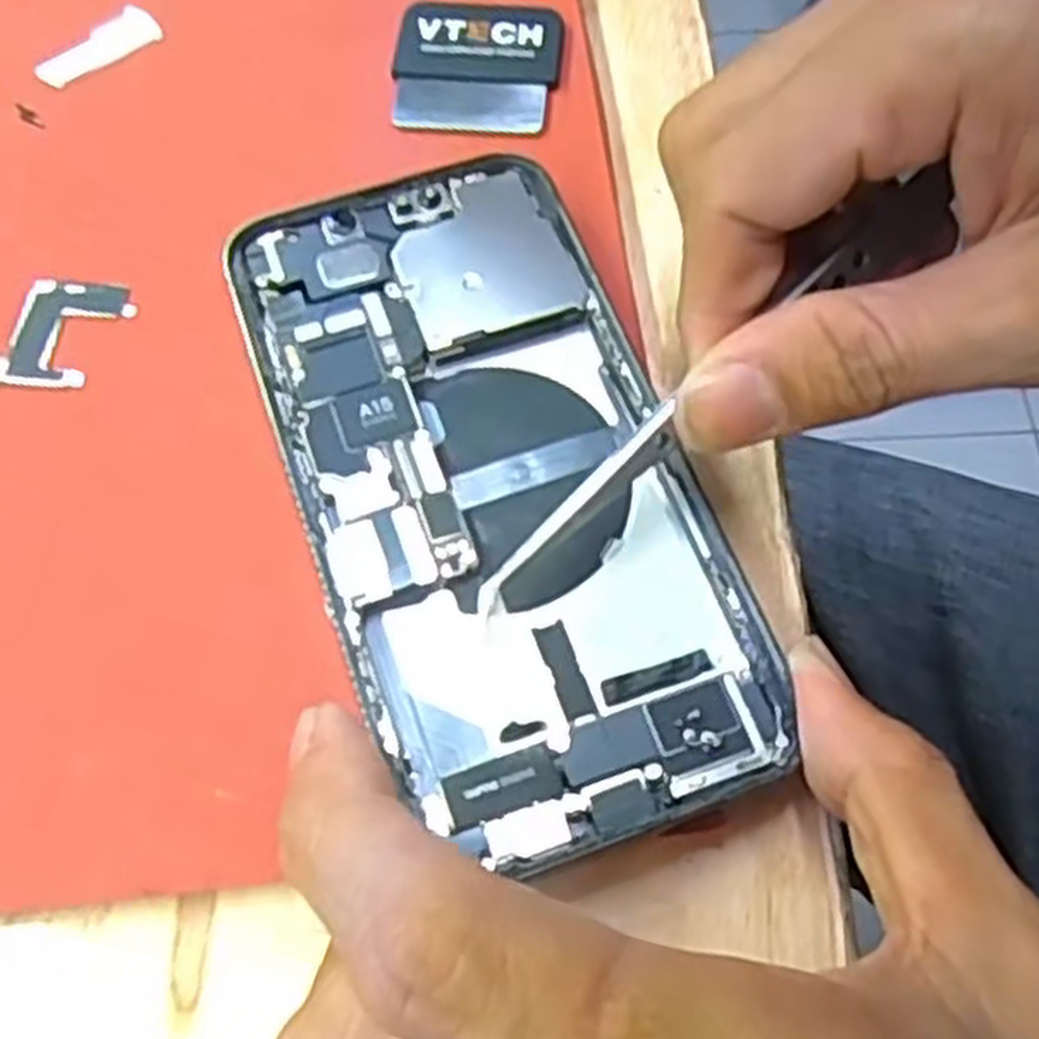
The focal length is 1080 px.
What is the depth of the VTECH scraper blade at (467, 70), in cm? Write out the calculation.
Edge pixels: (391, 69), (560, 69)
True size parallel to the image plane ≈ 4.1 cm
Size in the image = 560 − 391 = 169 px
Depth = focal length × true size / size in the image = 1080 × 4.1 / 169 = 26.2 cm
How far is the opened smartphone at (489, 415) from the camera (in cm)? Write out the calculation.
Edge pixels: (353, 195), (642, 835)
True size parallel to the image plane ≈ 13.5 cm
Size in the image = √((642 − 353)² + (835 − 195)²) = 702 px
Depth = focal length × true size / size in the image = 1080 × 13.5 / 702 = 20.8 cm
